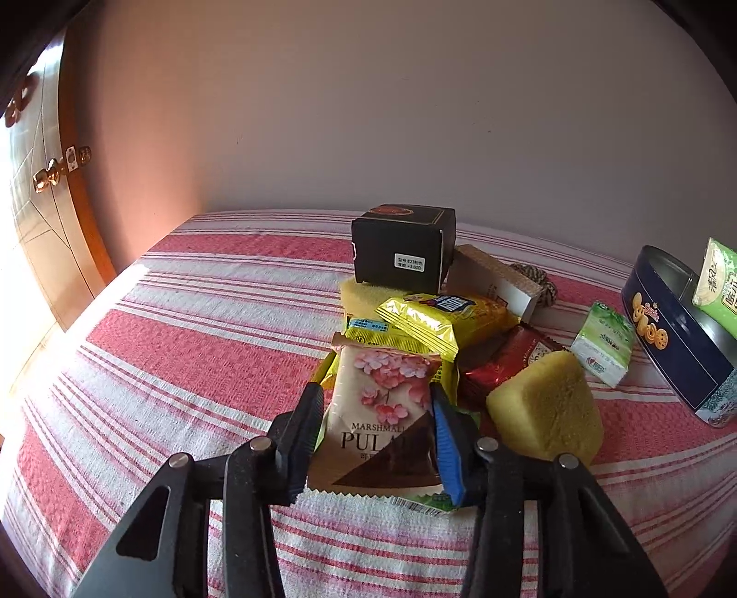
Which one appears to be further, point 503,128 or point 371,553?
point 503,128

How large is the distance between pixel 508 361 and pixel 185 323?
0.266 m

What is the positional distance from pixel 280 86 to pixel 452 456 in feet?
1.504

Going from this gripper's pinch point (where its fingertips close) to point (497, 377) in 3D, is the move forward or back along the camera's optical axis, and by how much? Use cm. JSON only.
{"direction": "forward", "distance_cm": 2.8}

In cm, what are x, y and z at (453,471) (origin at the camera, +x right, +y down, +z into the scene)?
(2.7, 5.1, 8.0)

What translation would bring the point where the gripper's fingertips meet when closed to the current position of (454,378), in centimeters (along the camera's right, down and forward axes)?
(4.8, 0.2, 2.5)

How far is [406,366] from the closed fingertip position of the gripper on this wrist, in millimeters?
21

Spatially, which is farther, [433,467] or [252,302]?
[252,302]

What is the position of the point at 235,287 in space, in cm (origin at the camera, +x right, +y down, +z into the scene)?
(-13.6, -2.6, 26.5)

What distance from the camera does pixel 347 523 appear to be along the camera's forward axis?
0.382 feet

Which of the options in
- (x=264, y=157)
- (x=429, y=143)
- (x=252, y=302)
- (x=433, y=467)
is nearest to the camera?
(x=433, y=467)

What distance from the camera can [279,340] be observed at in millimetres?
213

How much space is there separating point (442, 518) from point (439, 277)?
151 mm

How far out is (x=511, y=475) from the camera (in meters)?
0.065

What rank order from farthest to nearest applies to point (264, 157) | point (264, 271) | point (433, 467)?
point (264, 157)
point (264, 271)
point (433, 467)

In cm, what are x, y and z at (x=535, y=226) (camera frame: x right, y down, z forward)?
(25.4, -13.5, 37.5)

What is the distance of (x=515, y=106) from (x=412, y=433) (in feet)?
1.320

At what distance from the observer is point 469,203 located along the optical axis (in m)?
0.379

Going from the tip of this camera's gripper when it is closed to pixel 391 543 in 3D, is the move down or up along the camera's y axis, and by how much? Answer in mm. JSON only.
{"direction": "down", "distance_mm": 80}

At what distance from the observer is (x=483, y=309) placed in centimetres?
18.4

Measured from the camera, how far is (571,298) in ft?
0.864

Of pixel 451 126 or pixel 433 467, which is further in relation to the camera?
pixel 451 126

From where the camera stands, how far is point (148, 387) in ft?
0.553

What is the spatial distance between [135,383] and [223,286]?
5.32 inches

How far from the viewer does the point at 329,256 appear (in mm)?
308

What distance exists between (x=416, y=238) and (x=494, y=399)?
110 mm

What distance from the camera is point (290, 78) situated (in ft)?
0.953
